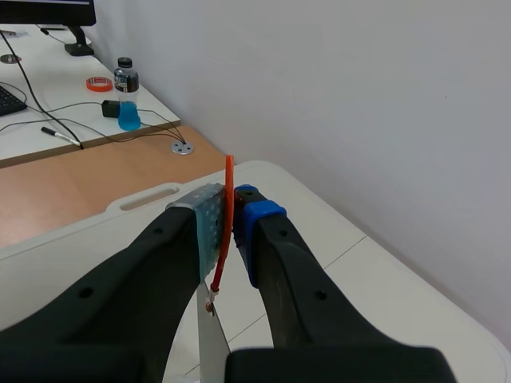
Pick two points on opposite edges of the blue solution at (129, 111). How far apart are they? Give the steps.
Physical size ≈ 9.1 cm
Endpoints: (129, 101), (129, 130)
Apparent size = 130 − 101 = 29 px
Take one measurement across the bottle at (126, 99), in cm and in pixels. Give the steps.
Physical size ≈ 22.4 cm
Endpoints: (125, 57), (128, 130)
Apparent size = √((128 − 125)² + (130 − 57)²) = 73 px
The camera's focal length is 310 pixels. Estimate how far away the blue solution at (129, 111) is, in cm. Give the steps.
Depth = focal length × physical size / apparent size = 310 × 9.1 / 29 = 97.3 cm
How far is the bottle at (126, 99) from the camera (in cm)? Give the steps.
Depth = focal length × physical size / apparent size = 310 × 22.4 / 73 = 95.1 cm
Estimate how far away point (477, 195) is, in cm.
52.7
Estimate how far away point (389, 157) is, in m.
0.620
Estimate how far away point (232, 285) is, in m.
0.435
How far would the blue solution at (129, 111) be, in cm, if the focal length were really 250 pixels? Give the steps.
Depth = focal length × physical size / apparent size = 250 × 9.1 / 29 = 78.4 cm
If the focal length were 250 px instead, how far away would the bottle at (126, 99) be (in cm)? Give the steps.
Depth = focal length × physical size / apparent size = 250 × 22.4 / 73 = 76.7 cm
